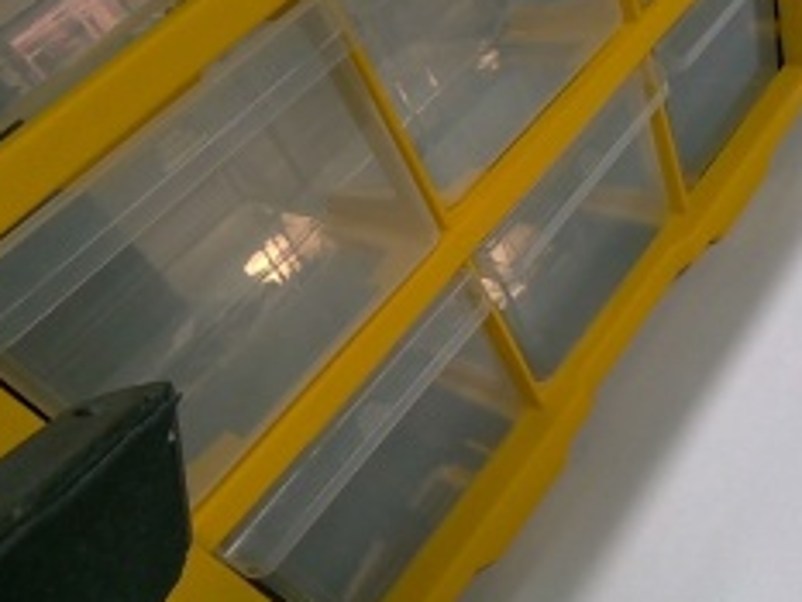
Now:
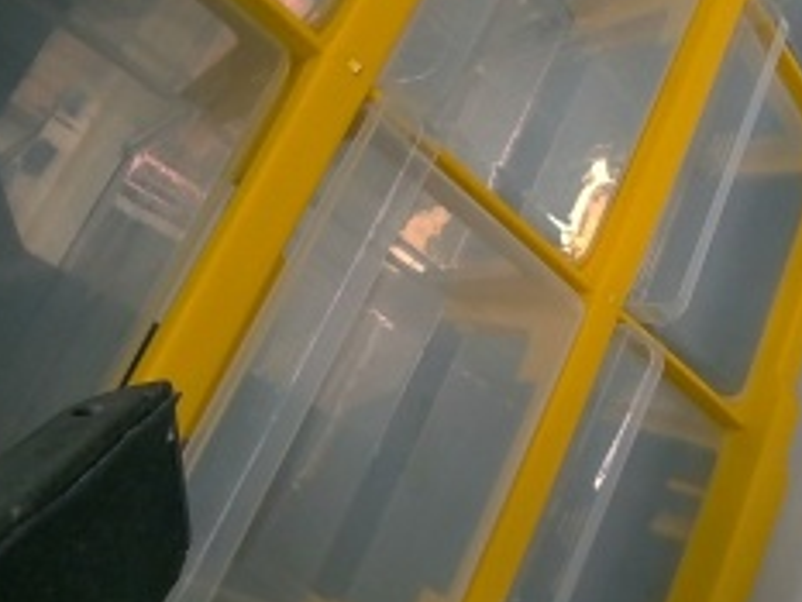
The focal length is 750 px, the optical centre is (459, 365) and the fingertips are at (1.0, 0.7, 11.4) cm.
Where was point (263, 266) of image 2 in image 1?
[156, 97]
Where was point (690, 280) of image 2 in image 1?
[533, 255]
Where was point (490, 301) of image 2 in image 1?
[363, 218]
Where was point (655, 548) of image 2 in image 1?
[436, 490]
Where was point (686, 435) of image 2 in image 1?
[494, 403]
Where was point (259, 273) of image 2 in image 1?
[150, 102]
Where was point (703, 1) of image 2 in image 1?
[609, 44]
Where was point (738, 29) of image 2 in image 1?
[631, 77]
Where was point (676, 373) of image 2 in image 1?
[503, 343]
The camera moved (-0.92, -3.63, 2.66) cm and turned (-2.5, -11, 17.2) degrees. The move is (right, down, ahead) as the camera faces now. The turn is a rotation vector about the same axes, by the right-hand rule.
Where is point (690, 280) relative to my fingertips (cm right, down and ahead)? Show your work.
Match in image 1: (533, 255)
Lens distortion: small
Without the rotation = (533, 255) rotated by (2.5, 11, -17.2) degrees = (639, 178)
Shift in y = 178 - 280 = -102 px
Pixels from centre = 178 - 365 = -187 px
Depth = (focal length · move down - pixels from centre · move ahead) / shift = (750 · (-3.63) - (-187) · 2.66) / (-102) = (-2722.5 - (-497.42)) / (-102) = -2225.08 / (-102) = 21.8 cm
Right of the camera = (x - centre x) · depth / focal length = (690 - 459) · 21.8 / 750 = 6.7 cm
Down from the camera = (y - centre y) · depth / focal length = (280 - 365) · 21.8 / 750 = -2.5 cm
Offset = (right, down, depth) - fingertips = (6.7, -2.5, 21.8) - (1.0, 0.7, 11.4) = (5.7, -3.2, 10.4) cm
Between the fingers? no
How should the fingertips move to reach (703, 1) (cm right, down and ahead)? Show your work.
Match in image 1: (609, 44)
Lens distortion: small
Without the rotation = (609, 44) rotated by (2.5, 11, -17.2) degrees = (652, -66)
Shift in y = -66 - 1 = -67 px
Pixels from centre = -66 - 365 = -431 px
Depth = (focal length · move down - pixels from centre · move ahead) / shift = (750 · (-3.63) - (-431) · 2.66) / (-67) = (-2722.5 - (-1146.46)) / (-67) = -1576.04 / (-67) = 23.5 cm
Right of the camera ≈ 7.7 cm
Down from the camera ≈ -11.5 cm
Offset = (right, down, depth) - fingertips = (7.7, -11.5, 23.5) - (1.0, 0.7, 11.4) = (6.7, -12.2, 12.1) cm
Between the fingers? no
